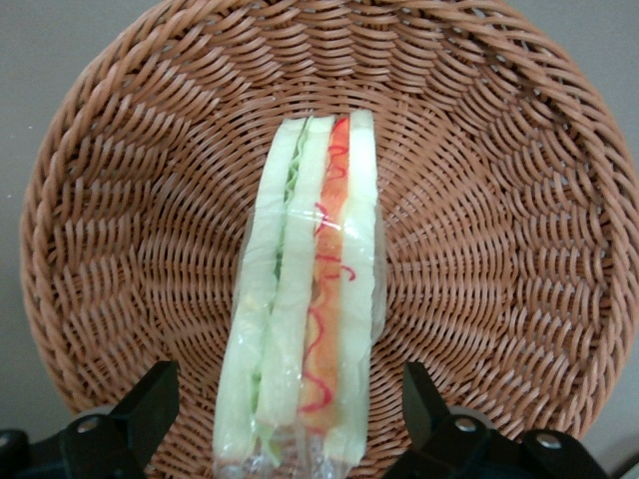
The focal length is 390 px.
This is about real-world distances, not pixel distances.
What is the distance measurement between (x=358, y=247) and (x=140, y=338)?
0.529ft

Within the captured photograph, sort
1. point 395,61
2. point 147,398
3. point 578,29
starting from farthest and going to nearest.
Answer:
point 578,29 > point 395,61 > point 147,398

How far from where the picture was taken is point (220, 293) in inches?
8.92

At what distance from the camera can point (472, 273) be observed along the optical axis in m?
0.220

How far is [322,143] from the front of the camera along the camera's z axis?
15.8 cm

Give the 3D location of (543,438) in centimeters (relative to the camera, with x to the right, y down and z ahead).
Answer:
(5.6, 4.9, 9.7)

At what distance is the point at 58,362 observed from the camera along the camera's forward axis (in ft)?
0.640

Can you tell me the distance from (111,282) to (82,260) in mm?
20

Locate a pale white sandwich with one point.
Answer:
[305, 300]

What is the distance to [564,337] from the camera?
19.9 cm

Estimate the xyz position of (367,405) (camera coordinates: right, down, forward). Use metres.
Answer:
(0.015, 0.051, 0.124)

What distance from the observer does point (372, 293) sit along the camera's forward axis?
133 mm

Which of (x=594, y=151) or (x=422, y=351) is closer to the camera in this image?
(x=594, y=151)

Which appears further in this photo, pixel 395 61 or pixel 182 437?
pixel 182 437

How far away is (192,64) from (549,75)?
6.10 inches

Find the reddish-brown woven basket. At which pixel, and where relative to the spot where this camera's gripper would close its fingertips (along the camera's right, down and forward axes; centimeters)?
(499, 200), offset (11.1, -7.7, 5.2)

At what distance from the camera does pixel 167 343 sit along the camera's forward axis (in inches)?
9.31

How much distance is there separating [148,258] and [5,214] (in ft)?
0.311

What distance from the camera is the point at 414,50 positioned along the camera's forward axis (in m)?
0.175
